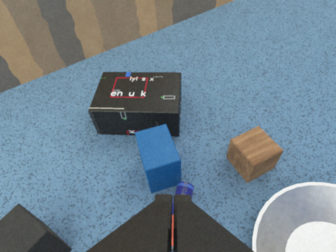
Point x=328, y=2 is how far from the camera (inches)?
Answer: about 21.2 in
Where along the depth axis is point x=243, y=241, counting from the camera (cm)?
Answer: about 23.8 cm
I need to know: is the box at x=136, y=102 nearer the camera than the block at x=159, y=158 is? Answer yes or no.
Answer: no
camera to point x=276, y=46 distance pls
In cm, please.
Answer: about 44.2 cm
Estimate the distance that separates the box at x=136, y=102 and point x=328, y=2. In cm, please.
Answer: about 51.4 cm
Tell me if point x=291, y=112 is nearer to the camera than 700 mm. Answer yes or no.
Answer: yes
